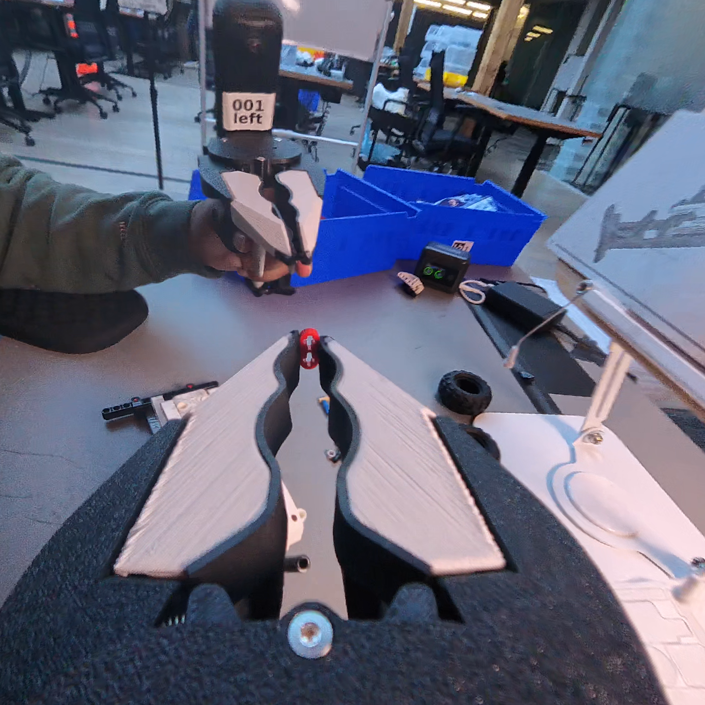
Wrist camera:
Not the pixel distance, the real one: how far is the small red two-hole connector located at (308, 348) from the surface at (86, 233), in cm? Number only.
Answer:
37.4
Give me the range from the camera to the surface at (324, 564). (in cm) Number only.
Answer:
27.0
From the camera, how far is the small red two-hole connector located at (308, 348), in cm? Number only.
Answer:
13.9
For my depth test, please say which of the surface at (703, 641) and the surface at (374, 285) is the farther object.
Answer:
surface at (374, 285)
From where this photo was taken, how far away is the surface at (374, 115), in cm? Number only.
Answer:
247.8
